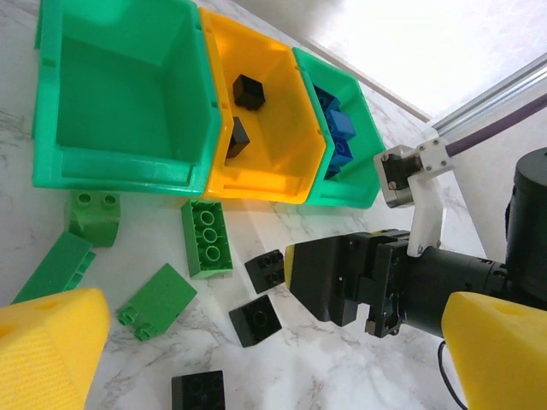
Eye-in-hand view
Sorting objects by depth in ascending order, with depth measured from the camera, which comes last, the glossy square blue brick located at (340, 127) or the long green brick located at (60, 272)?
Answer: the glossy square blue brick
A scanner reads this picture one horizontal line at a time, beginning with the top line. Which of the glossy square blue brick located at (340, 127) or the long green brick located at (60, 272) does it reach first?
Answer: the glossy square blue brick
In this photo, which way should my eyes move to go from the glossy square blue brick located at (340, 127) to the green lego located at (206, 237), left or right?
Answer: left
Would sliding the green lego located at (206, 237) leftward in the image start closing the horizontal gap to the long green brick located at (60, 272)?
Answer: yes
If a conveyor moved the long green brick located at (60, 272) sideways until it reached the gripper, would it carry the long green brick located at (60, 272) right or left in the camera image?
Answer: right
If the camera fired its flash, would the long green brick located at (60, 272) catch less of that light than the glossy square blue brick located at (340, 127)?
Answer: no
